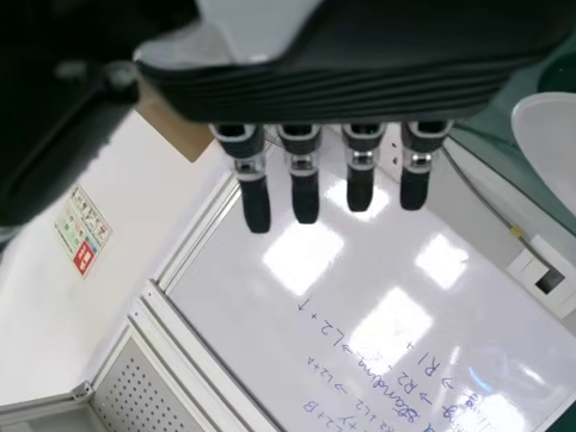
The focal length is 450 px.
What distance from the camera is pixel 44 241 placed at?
3.521ft

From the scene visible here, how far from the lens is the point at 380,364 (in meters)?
0.664

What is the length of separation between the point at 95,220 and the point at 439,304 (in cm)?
77.4

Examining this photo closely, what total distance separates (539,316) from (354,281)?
0.288 m

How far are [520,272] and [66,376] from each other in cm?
100.8

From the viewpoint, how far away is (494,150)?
0.459 m

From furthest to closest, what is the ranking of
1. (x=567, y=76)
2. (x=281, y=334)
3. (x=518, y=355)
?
(x=281, y=334) → (x=518, y=355) → (x=567, y=76)

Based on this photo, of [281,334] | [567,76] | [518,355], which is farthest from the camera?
[281,334]

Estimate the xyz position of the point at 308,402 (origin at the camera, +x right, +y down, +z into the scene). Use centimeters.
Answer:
(3.2, 31.0, 70.5)

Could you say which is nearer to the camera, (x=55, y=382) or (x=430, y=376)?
(x=430, y=376)

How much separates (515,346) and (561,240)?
0.177 m

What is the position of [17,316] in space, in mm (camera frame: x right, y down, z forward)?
(-744, 265, 1096)

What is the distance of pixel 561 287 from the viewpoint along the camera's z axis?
1.747 ft

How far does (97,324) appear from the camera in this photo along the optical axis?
955 mm

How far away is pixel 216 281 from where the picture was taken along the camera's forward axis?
0.809 meters

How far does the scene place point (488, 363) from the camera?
1.956ft

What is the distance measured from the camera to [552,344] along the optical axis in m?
0.561

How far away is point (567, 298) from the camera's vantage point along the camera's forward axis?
1.743 feet

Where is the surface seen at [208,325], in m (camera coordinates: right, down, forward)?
(-0.148, 0.199, 0.805)

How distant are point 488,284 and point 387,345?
0.179 m

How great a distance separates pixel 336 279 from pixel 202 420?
0.368 metres

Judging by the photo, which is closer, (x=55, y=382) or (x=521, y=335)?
(x=521, y=335)

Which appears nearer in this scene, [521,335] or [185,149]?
[521,335]
